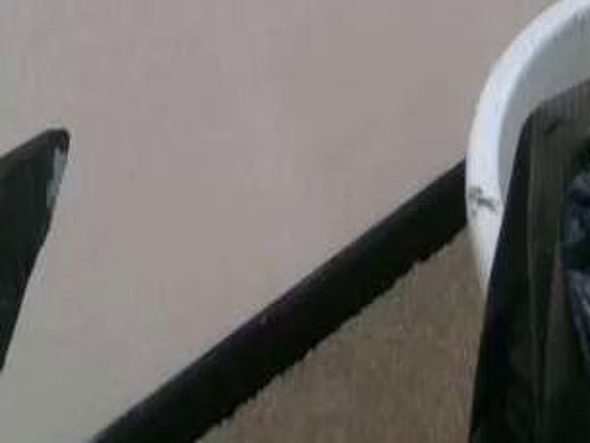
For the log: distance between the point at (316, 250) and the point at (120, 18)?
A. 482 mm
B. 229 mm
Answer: B
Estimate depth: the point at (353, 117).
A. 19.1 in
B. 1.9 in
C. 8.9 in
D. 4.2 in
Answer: A
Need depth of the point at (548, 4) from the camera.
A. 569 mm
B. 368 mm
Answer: A
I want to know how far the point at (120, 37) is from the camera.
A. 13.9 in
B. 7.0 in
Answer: A
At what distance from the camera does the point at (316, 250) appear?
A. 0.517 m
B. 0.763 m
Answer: A
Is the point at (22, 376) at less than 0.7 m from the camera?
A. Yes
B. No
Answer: A
